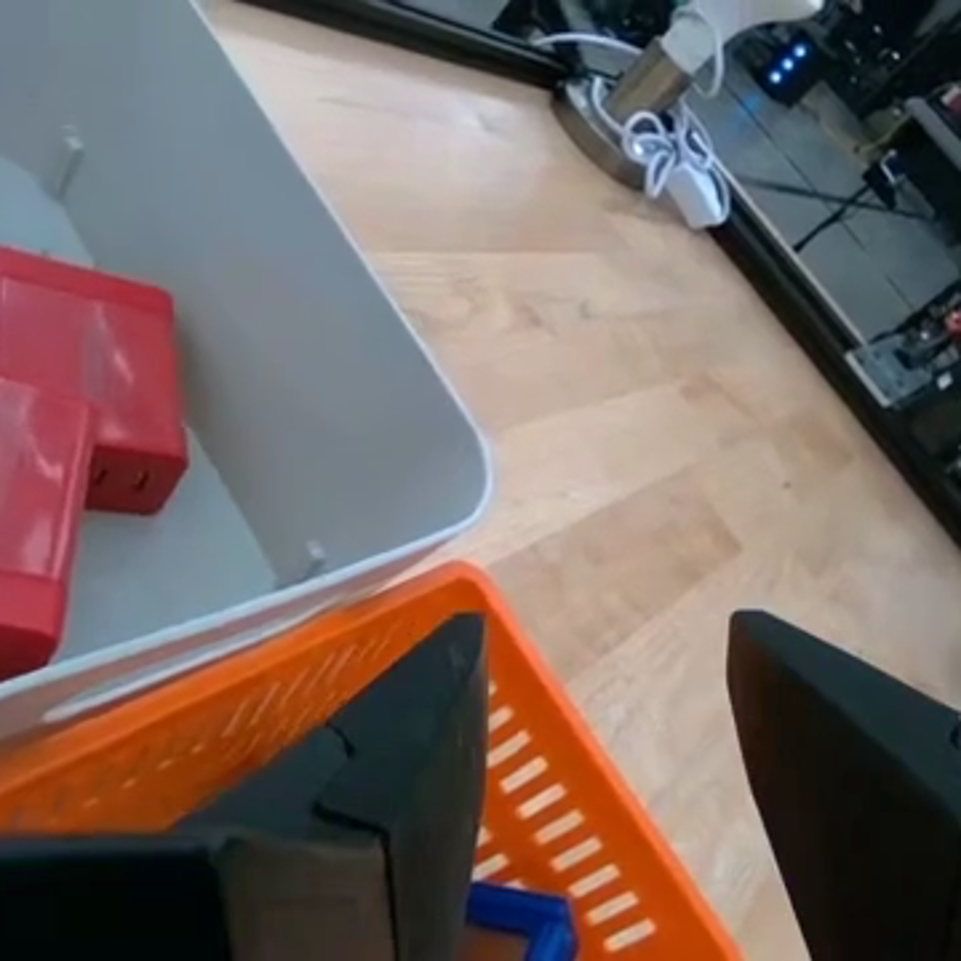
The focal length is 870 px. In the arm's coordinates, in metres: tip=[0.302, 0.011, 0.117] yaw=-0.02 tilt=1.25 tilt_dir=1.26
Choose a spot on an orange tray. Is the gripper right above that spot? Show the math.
Orange tray: pixel (118, 772)
Where the gripper would land: (174, 910)
Error right in the image: about -0.028 m
Error up in the image: about 0.006 m
Image right, in the arm's axes = (cos(yaw), sin(yaw)) = (cos(-0.02), sin(-0.02)) = (1.000, -0.020)
Image up, in the arm's axes = (-sin(yaw), cos(yaw)) = (0.020, 1.000)
Move = error right * image right + error up * image up = -0.028 * (1.000, -0.020) + 0.006 * (0.020, 1.000) = (-0.028, 0.007) m
Goal = tip + move = (0.302, 0.011) + (-0.028, 0.007) = (0.274, 0.018) m
Length of the move = sqrt((-0.028)^2 + 0.007^2) = 0.029 m
Lined up (within 0.02 m)? 0.029 >= 0.02, so no
